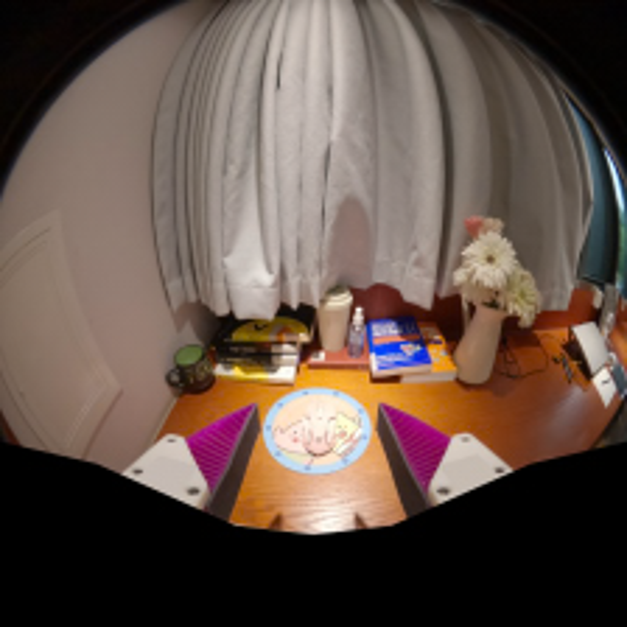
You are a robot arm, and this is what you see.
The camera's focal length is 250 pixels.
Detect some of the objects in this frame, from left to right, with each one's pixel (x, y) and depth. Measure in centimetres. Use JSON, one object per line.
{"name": "dark green mug", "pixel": [191, 373], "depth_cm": 50.5}
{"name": "yellow black book", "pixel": [289, 331], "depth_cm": 60.1}
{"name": "round cartoon placemat", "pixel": [306, 429], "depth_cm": 45.3}
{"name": "white travel cup", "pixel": [334, 309], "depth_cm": 55.4}
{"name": "clear spray bottle", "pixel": [356, 328], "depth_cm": 56.5}
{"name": "blue book", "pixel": [396, 345], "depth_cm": 59.2}
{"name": "orange book", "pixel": [443, 365], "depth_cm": 53.4}
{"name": "white flower vase", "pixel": [474, 356], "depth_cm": 48.6}
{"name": "pink flower", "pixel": [474, 225], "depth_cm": 38.3}
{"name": "white flower", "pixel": [488, 261], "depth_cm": 35.7}
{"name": "black cable", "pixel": [505, 351], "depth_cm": 58.9}

